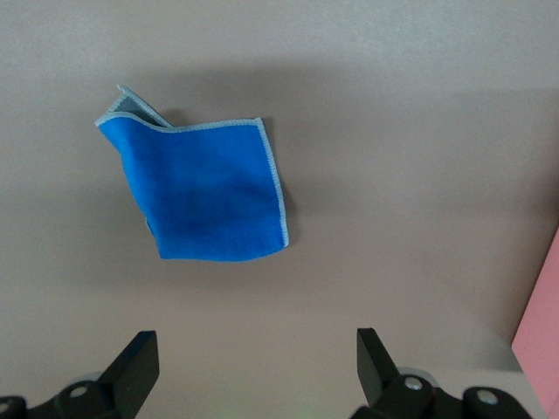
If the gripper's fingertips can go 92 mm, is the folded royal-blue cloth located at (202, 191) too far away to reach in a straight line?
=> Yep.
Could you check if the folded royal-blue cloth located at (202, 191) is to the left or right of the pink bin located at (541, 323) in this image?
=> Left.
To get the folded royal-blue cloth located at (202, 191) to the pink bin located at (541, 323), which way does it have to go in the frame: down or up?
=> Down.
